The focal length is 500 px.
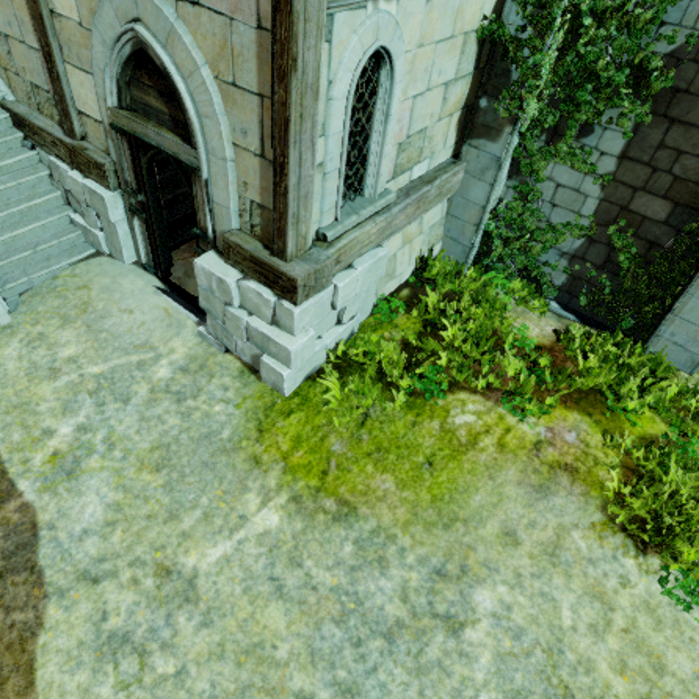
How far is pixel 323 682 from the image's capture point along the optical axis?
15.3 feet

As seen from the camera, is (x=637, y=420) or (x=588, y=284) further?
(x=588, y=284)

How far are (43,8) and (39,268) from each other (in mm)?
3627

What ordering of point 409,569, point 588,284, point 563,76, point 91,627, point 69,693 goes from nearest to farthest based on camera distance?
1. point 69,693
2. point 91,627
3. point 409,569
4. point 563,76
5. point 588,284

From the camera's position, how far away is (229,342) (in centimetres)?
687

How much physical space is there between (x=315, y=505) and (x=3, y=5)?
8.02 meters

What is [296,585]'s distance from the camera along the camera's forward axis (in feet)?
17.0

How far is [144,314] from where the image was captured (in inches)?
297

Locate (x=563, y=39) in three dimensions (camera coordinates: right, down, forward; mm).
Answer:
(2867, -4175, 6771)

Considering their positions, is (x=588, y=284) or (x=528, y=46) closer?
(x=528, y=46)

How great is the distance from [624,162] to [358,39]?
14.6 feet

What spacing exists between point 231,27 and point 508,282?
5874mm

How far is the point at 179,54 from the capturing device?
502 cm

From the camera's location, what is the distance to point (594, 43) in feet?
21.5

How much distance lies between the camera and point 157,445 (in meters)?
6.11

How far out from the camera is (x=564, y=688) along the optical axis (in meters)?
4.86

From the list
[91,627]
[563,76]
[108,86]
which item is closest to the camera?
[91,627]

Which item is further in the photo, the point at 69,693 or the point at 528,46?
the point at 528,46

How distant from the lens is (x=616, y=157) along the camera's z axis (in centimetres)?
716

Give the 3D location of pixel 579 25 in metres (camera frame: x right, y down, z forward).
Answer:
(2.98, -4.23, 6.57)

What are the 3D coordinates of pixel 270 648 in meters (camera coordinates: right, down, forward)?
(-0.76, 2.81, 4.78)

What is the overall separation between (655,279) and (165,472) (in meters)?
7.25

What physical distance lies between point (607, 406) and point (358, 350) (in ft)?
11.2
